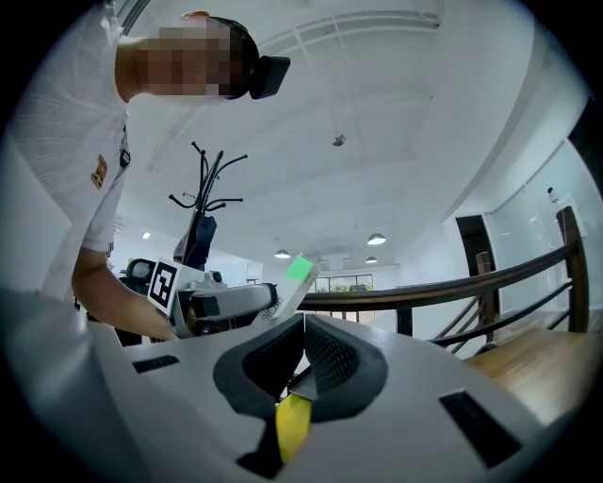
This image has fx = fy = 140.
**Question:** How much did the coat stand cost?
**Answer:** I can't tell its price from the photo.

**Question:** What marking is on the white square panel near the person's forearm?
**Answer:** It has a black and white blocky pattern, like a square marker code.

**Question:** If you measured from the camera, would the coat rack at <207, 186> or point <260, 259> be closer?
**Answer:** The coat rack at <207, 186>.

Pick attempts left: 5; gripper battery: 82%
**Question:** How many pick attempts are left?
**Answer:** There are 5 pick attempts left.

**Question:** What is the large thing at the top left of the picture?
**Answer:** A person in a white shirt

